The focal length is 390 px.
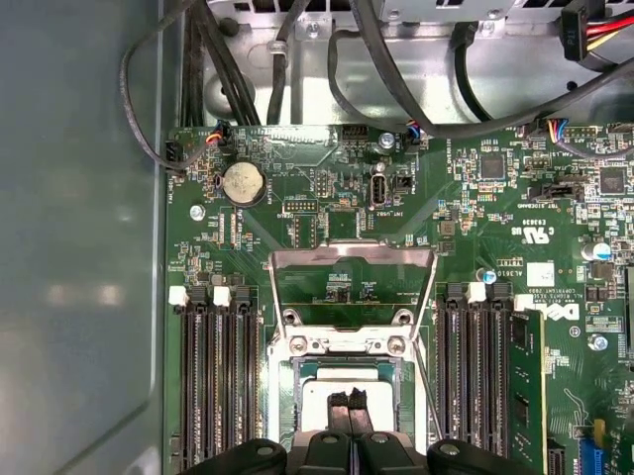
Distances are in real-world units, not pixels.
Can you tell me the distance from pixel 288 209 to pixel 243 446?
0.12 m

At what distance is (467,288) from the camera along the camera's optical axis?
0.19 m

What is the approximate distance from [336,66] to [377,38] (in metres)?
0.09

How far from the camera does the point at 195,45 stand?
212mm

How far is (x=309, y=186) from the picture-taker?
195mm

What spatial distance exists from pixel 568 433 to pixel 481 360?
5.5 cm

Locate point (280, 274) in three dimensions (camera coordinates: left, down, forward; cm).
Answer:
(1.7, 1.5, 19.3)

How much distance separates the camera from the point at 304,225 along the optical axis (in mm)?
194

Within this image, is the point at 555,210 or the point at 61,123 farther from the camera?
the point at 555,210

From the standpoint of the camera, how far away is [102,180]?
148 millimetres

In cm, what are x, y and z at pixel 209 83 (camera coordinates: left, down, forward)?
(5.8, -8.8, 21.4)

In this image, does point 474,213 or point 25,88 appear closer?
point 25,88

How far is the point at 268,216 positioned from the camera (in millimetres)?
195

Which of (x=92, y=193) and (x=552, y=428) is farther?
(x=552, y=428)

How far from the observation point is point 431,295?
0.19 meters

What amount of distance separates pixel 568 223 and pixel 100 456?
0.742 ft

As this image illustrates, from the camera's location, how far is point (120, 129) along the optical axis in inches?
6.29
